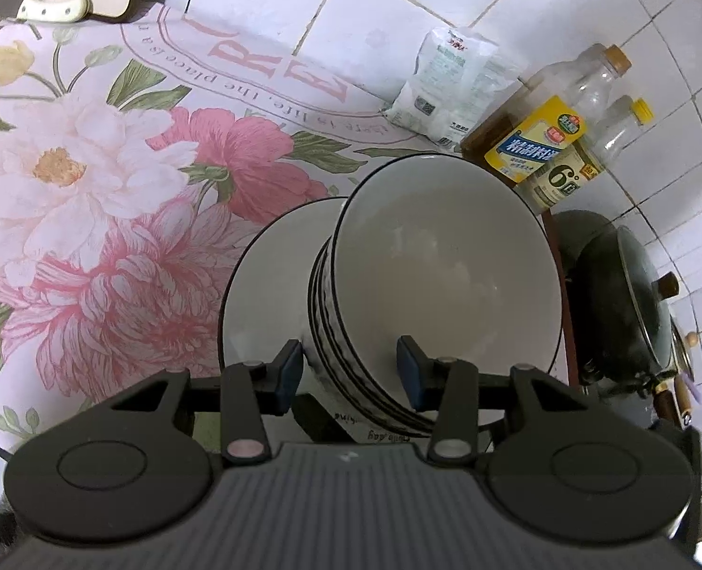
(1) I'd like the distance from the camera to the white plate seen at (258,294).
Options: 597 mm | 177 mm | 97 mm | 325 mm
Solution: 177 mm
(2) I'd like the distance from the camera to the dark lidded pot seen at (626,294).
Options: 367 mm | 169 mm
Solution: 367 mm
(3) I'd like the distance from the camera to the flowered tablecloth seen at (83,185).
Options: 355 mm | 189 mm | 670 mm | 100 mm
Solution: 189 mm
(4) I'd like the distance from the camera to the spot at pixel (567,133).
Options: 329 mm | 164 mm
Solution: 329 mm
(5) I'd like the distance from the camera to the spot at pixel (572,218).
Options: 170 mm | 301 mm | 534 mm | 946 mm
Solution: 534 mm
(6) I'd like the distance from the camera to the spot at pixel (533,182).
Options: 269 mm | 679 mm | 427 mm
Solution: 427 mm
(7) camera-to-spot at pixel (497,36) minus camera-to-spot at pixel (571,462)?
Options: 119 mm | 59 mm | 242 mm
Solution: 242 mm
